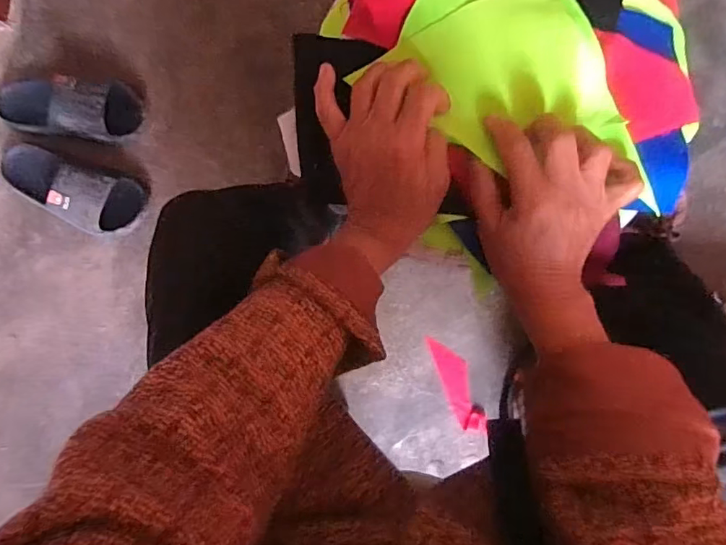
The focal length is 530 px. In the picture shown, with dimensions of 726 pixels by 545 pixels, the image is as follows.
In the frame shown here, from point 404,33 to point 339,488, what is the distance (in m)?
0.358

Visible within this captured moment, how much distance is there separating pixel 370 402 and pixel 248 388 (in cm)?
51.6

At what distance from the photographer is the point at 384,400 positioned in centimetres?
80.3

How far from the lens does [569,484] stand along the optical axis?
335 mm

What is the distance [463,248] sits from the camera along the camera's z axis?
1.349ft

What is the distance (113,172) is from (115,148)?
0.141ft

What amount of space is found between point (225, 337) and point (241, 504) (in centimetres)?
9.6

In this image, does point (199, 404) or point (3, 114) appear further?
point (3, 114)

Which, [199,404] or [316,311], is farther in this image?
[316,311]

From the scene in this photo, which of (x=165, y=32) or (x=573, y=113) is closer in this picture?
(x=573, y=113)

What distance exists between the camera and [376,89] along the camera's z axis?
364 millimetres

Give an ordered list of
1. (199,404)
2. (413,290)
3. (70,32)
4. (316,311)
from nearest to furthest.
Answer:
(199,404) < (316,311) < (413,290) < (70,32)

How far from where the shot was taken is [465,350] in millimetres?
813

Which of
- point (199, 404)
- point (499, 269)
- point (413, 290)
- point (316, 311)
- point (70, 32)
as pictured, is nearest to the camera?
point (199, 404)

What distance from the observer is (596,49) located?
0.390m

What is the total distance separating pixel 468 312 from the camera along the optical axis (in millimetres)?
814

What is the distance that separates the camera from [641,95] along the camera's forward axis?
15.47 inches

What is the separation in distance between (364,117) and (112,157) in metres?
0.653

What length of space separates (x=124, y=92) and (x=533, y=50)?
72.8 cm

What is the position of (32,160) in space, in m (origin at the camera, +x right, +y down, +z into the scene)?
(-0.560, -0.189, 0.880)

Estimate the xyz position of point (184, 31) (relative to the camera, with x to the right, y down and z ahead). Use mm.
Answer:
(-305, -412, 892)

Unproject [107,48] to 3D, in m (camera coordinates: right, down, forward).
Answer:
(-0.437, -0.383, 0.892)

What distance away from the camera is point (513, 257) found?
1.231 feet
